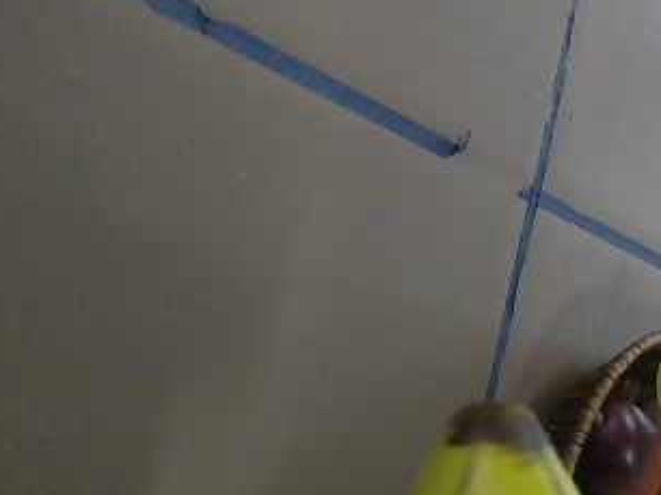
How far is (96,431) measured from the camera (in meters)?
0.379

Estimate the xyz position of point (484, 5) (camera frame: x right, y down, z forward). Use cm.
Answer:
(8.2, -12.9, 53.0)

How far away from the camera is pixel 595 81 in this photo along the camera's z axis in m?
0.627

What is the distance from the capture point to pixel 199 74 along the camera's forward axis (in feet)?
1.295

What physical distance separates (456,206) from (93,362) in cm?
22.8

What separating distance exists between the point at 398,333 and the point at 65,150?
212 millimetres

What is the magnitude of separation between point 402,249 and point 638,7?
283 mm

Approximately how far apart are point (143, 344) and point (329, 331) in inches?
4.14

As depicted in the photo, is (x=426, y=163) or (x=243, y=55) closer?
(x=243, y=55)

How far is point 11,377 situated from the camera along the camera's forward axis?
0.351 metres

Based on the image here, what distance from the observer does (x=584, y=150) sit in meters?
0.628

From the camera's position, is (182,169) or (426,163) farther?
(426,163)

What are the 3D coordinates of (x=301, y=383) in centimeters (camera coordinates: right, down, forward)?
(-1.3, 6.2, 45.8)

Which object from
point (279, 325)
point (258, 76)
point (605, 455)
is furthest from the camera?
point (605, 455)

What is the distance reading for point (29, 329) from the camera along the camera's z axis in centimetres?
35.3

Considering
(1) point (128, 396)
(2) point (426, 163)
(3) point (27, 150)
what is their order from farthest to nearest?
(2) point (426, 163) > (1) point (128, 396) > (3) point (27, 150)

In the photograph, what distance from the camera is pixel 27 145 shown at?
34.4 centimetres

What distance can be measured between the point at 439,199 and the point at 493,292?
0.260ft

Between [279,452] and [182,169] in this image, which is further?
[279,452]

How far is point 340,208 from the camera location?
18.24 inches

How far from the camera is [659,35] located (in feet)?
2.260

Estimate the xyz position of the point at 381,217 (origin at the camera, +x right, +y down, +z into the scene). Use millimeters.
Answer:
(25, -15, 486)

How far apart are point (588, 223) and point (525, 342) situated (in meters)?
0.097
